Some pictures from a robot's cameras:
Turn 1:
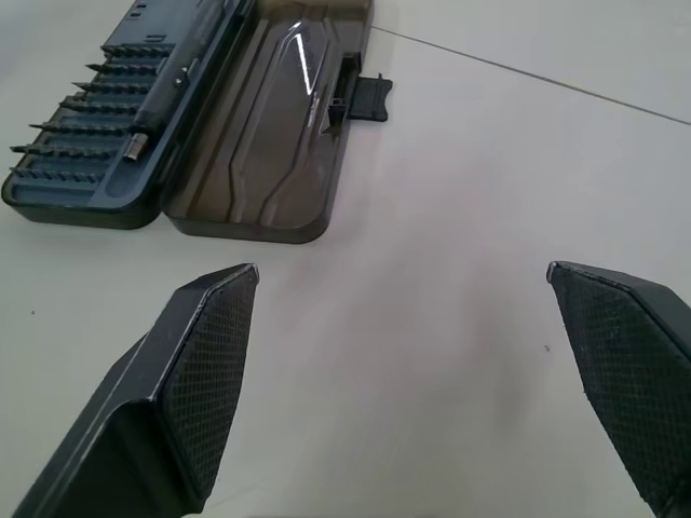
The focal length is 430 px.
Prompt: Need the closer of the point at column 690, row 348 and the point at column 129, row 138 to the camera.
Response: point at column 690, row 348

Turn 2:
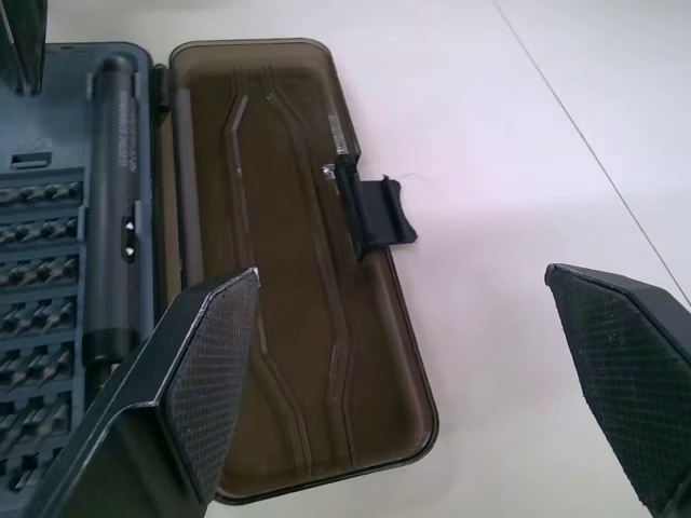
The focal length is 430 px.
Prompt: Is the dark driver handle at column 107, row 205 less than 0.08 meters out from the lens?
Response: No.

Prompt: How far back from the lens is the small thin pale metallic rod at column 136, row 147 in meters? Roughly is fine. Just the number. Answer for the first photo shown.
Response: 0.20

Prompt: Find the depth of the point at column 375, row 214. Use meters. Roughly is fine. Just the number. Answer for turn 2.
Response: 0.19

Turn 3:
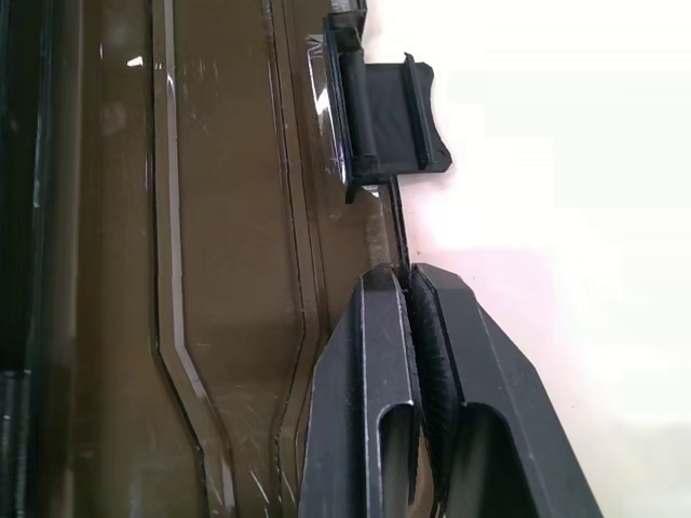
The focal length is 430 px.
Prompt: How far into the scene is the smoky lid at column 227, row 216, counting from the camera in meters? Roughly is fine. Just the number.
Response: 0.11

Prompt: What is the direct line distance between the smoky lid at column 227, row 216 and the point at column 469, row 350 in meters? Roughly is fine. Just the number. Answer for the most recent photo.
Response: 0.07

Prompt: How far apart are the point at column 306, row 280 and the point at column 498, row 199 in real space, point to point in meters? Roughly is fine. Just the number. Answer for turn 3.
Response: 0.06

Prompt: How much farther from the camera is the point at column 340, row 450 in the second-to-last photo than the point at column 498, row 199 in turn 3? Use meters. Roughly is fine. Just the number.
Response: 0.03

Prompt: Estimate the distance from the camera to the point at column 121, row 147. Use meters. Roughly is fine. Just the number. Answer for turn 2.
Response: 0.18

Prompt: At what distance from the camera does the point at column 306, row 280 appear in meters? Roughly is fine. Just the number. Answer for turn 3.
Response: 0.10

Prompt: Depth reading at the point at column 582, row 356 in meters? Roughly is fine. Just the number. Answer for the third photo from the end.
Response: 0.09

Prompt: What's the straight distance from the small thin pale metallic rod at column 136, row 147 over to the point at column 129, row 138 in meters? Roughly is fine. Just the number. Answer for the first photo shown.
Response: 0.01

